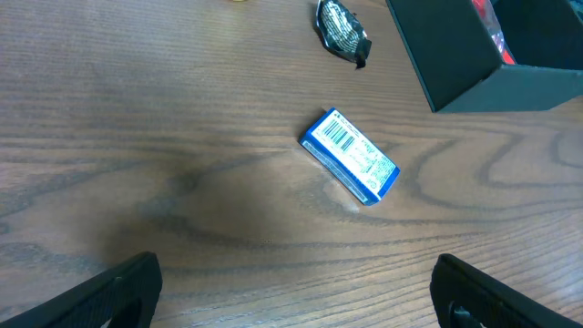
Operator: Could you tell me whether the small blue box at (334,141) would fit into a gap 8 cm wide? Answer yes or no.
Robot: Yes.
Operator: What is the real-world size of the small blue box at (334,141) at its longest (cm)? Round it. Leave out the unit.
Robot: 7
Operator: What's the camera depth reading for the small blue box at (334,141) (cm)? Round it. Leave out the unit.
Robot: 23
